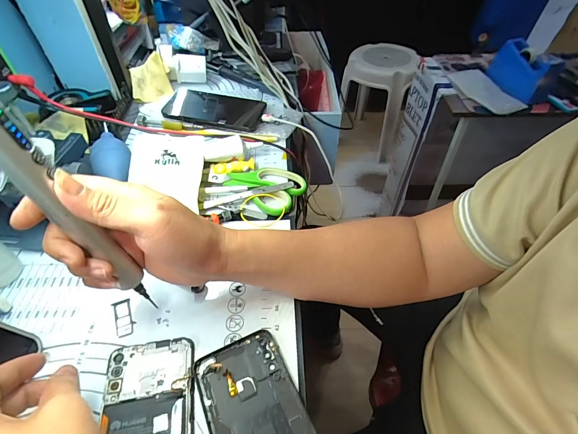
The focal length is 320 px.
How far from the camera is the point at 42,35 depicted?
45.8cm

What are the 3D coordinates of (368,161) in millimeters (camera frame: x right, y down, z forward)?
(399, -279, 1605)

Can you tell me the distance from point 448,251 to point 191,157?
315 millimetres

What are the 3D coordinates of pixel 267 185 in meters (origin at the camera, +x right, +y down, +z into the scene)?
(-0.027, -0.041, 0.411)

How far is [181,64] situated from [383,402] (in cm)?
69.6

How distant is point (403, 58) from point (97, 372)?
1537 millimetres

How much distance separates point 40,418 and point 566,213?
13.48 inches

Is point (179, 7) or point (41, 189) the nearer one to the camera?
point (41, 189)

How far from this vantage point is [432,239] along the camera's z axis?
31.7 centimetres

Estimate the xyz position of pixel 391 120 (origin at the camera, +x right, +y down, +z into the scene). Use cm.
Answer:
(46.9, -44.2, 147.0)

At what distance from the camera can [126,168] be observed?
394 millimetres

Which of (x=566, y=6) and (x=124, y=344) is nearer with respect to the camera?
(x=124, y=344)

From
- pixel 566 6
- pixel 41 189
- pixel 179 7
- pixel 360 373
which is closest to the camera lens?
pixel 41 189

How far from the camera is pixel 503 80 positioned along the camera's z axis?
74.3cm

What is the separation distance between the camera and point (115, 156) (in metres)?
0.39

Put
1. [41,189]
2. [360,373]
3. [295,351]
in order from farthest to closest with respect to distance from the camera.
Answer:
[360,373], [295,351], [41,189]

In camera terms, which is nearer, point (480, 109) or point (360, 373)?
point (480, 109)

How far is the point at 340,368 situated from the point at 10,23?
1053mm

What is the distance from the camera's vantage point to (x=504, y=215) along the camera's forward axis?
25.6cm

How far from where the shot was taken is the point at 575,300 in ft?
0.65

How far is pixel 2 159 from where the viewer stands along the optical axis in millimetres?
187

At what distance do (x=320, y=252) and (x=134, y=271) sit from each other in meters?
0.16

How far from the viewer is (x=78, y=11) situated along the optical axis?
0.44m
